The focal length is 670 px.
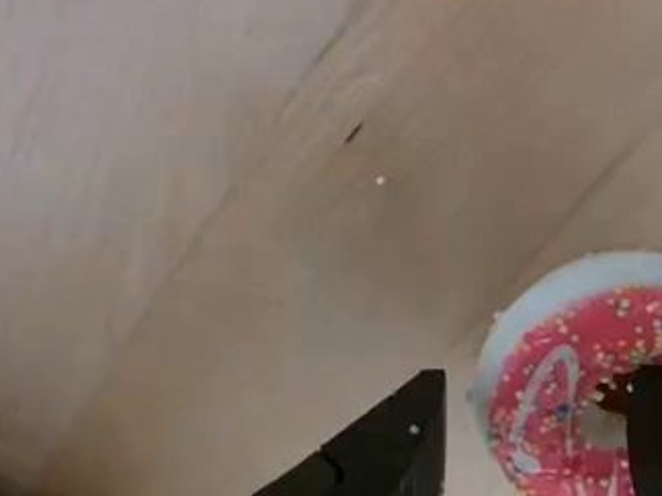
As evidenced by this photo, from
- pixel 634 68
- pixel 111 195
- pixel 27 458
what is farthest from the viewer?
pixel 27 458

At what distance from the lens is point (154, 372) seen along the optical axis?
5.07 inches

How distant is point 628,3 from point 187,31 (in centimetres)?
6.4

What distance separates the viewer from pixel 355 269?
11.4cm

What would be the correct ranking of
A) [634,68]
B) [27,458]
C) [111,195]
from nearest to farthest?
[634,68] → [111,195] → [27,458]

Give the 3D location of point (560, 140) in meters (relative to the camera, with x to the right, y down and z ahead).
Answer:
(0.036, -0.017, 0.099)

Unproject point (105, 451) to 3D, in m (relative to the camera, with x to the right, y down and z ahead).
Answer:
(-0.043, 0.040, 0.138)

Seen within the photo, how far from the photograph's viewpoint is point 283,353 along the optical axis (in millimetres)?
123

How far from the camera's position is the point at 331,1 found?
0.098 m

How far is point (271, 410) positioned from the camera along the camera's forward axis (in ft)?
0.420

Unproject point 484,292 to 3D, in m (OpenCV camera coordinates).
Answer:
(0.026, 0.008, 0.111)

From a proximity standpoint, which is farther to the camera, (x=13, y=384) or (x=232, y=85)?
(x=13, y=384)

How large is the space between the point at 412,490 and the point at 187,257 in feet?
0.191

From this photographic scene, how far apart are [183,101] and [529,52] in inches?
2.08

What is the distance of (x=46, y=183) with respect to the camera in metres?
0.117

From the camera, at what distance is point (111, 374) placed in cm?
13.0

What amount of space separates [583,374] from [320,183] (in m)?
0.051

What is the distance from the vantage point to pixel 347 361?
0.397ft

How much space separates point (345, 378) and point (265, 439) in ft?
0.071

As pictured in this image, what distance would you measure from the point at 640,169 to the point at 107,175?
8.5cm

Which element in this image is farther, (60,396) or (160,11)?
(60,396)

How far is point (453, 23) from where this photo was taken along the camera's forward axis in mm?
96

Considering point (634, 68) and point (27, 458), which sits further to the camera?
point (27, 458)
